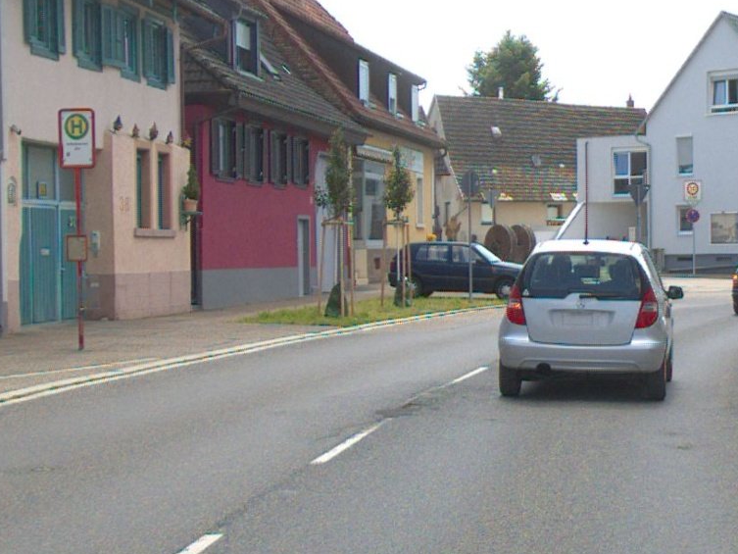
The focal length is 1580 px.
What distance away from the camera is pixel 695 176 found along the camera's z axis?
71.6 metres

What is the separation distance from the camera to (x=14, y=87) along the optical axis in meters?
25.8

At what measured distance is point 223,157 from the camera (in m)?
36.2

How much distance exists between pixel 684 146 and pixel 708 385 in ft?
183

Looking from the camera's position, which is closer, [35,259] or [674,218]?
[35,259]

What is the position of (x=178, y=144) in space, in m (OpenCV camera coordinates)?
(-3.86, -2.60, 33.43)

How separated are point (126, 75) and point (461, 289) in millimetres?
12975

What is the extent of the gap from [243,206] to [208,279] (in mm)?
3029

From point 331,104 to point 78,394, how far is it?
30591 millimetres

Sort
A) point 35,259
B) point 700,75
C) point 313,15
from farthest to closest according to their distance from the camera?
point 700,75
point 313,15
point 35,259

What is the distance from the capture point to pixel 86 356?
2112 cm

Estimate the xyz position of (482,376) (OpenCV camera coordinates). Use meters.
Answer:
(1.33, 1.11, 18.60)

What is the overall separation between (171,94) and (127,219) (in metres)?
3.92

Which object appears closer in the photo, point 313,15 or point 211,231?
point 211,231

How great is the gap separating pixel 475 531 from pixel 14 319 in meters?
18.0

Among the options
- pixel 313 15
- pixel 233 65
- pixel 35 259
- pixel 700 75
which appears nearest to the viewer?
pixel 35 259

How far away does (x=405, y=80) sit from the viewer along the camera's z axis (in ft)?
184

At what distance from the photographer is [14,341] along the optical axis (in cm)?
2394

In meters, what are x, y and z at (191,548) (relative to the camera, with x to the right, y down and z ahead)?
(-0.89, 1.32, 8.34)

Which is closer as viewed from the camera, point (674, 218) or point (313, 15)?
point (313, 15)

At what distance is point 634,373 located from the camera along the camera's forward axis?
51.7 feet

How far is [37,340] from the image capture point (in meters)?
24.1

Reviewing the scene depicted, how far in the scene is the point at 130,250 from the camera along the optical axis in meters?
30.2
